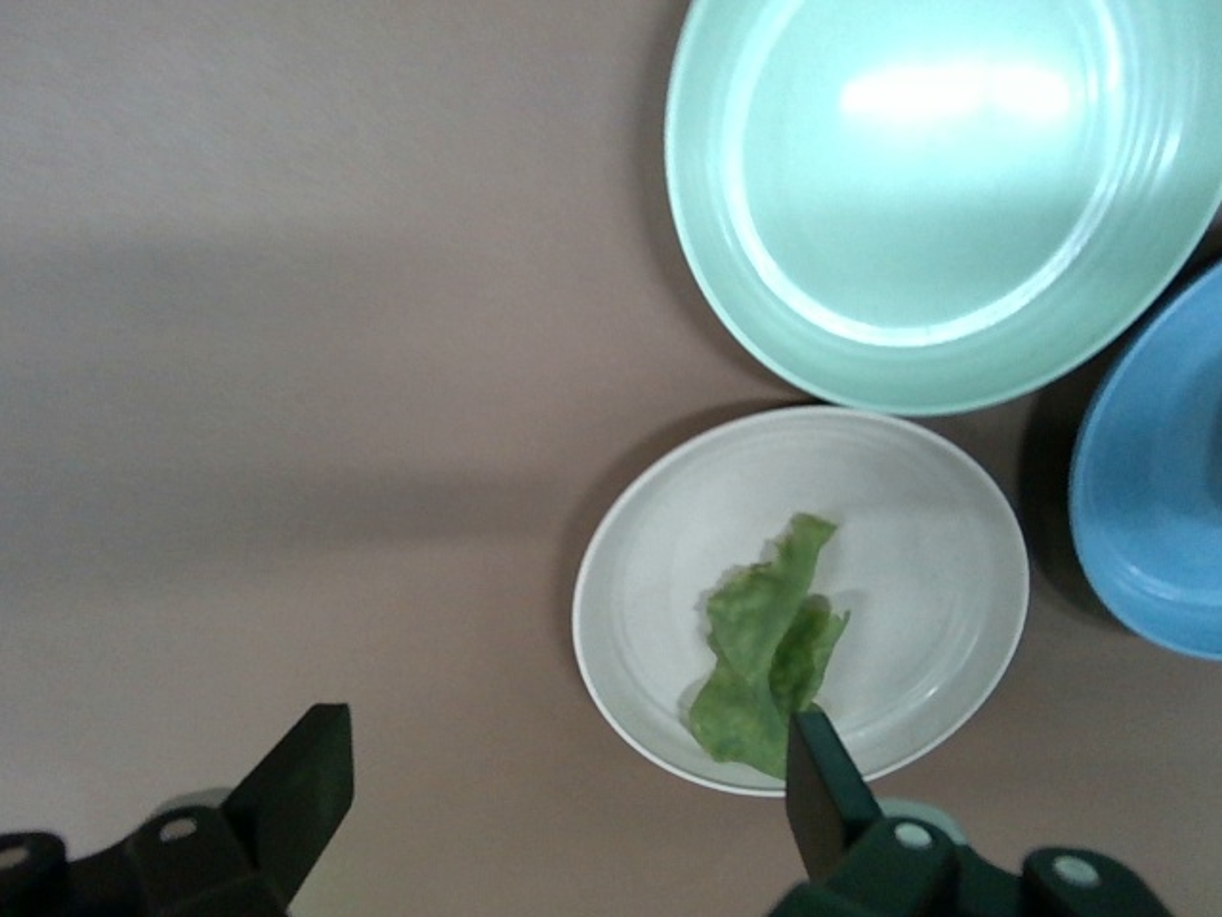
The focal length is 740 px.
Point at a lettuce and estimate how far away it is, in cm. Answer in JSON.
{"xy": [768, 642], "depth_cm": 30.7}
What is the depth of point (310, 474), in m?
0.32
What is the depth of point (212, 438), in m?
0.32
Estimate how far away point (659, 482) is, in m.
0.31
